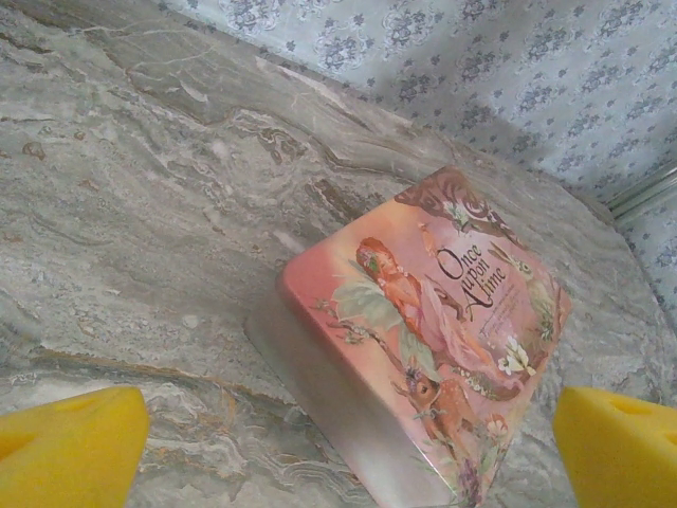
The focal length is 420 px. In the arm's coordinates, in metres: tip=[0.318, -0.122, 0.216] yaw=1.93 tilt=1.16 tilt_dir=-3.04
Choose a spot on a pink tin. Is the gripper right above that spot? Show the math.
Pink tin: at (423, 339)
Where the gripper would land: (174, 502)
Gap right in the image ≈ 0.121 m
Gap up in the image ≈ 0.091 m
Image right, in the arm's axes = (cos(yaw), sin(yaw)) = (cos(1.93), sin(1.93)) = (-0.352, 0.936)
Image up, in the arm's axes = (-sin(yaw), cos(yaw)) = (-0.936, -0.352)
Move = gap right × image right + gap up × image up = 0.121 × (-0.352, 0.936) + 0.091 × (-0.936, -0.352) = (-0.128, 0.081) m
Target = tip + move = (0.318, -0.122) + (-0.128, 0.081) = (0.190, -0.041) m
Distance to move = √((-0.128)² + 0.081²) = 0.151 m
Lined up (within 0.02 m)? 0.151 ≥ 0.02, so no
